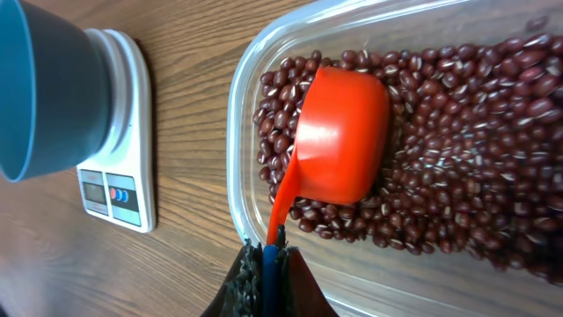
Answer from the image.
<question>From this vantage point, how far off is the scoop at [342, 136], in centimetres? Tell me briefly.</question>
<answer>The scoop at [342, 136] is at a depth of 11.6 centimetres.</answer>
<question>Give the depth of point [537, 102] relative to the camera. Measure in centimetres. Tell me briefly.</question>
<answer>From the lens, point [537, 102] is about 10.6 centimetres away.</answer>
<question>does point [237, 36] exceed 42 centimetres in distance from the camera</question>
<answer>no</answer>
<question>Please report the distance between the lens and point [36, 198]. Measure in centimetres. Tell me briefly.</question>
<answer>Point [36, 198] has a depth from the camera of 55.3 centimetres.</answer>
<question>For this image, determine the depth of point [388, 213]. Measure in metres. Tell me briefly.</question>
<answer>From where the picture was taken, point [388, 213] is about 0.135 metres away.</answer>
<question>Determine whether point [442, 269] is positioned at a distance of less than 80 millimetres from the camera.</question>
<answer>no</answer>
